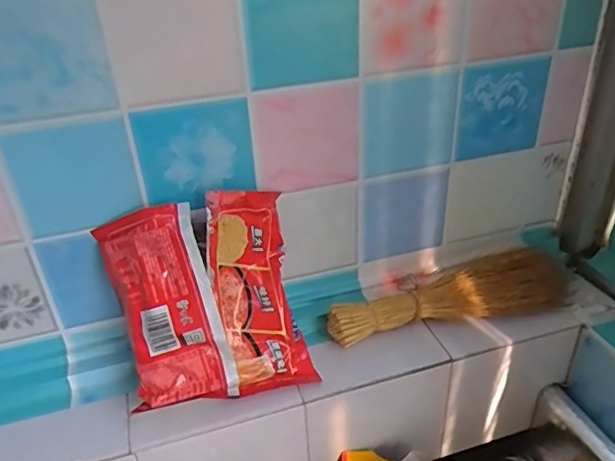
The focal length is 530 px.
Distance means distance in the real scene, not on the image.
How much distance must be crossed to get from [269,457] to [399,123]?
338 millimetres

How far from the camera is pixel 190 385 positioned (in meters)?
0.46

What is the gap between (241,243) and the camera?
18.65 inches

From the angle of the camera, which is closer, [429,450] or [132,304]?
[132,304]

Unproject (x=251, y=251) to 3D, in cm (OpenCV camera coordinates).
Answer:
(-5.1, 1.9, 48.2)

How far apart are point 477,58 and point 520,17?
0.169 feet

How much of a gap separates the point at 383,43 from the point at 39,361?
42.9 cm

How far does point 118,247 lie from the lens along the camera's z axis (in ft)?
1.49

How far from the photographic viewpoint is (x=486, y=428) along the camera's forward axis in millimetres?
588

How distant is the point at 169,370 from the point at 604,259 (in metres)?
0.48

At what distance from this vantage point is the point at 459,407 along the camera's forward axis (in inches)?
21.84

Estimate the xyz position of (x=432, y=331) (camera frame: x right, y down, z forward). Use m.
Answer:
(0.126, 0.102, 0.538)

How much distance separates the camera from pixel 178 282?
449 millimetres

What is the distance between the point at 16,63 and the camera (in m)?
0.40

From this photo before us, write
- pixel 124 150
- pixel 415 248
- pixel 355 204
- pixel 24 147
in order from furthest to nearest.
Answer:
pixel 415 248, pixel 355 204, pixel 124 150, pixel 24 147

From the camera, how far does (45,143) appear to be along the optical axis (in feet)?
1.42

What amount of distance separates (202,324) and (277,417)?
111 millimetres

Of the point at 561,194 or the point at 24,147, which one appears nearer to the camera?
the point at 24,147

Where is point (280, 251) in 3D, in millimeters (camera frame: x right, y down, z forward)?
(-25, 20, 495)

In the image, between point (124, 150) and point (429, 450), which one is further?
point (429, 450)

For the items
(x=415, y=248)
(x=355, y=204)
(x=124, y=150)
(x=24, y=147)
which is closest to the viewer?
(x=24, y=147)

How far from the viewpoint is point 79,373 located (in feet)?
1.64

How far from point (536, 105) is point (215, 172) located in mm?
327
